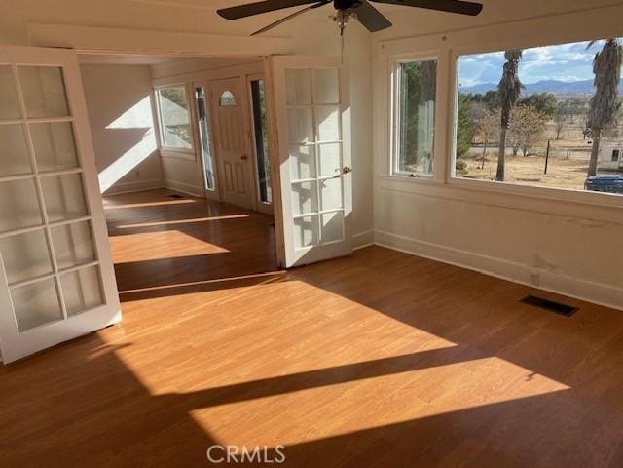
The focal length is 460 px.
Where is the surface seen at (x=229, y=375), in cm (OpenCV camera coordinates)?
(-53, 92, 296)

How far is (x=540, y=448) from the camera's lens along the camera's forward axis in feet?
7.39

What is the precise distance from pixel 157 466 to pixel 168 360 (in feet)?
3.27

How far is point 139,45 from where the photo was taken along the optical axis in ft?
11.6

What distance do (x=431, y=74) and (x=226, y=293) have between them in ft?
9.79

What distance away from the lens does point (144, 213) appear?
25.1 feet

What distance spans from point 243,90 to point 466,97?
12.6 ft

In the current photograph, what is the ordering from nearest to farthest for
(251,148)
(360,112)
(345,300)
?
(345,300), (360,112), (251,148)

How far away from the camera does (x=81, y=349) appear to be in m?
3.36

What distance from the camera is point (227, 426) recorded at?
8.18 feet

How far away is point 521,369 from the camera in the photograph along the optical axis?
2906 millimetres

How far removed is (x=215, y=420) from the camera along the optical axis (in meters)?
2.54

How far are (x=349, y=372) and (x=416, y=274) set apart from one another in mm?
1839

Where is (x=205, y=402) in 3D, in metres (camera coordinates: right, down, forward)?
(-0.63, 1.00, 2.70)

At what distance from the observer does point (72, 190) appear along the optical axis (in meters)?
3.39

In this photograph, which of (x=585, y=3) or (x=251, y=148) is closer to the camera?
(x=585, y=3)

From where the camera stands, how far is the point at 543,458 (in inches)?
86.0

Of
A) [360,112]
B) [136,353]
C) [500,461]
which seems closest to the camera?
[500,461]

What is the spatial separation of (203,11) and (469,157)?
2772 millimetres

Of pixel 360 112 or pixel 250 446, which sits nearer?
pixel 250 446

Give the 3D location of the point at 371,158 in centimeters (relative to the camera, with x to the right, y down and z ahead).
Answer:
(70, -88, 529)

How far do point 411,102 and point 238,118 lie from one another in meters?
3.46

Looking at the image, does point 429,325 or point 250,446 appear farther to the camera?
point 429,325
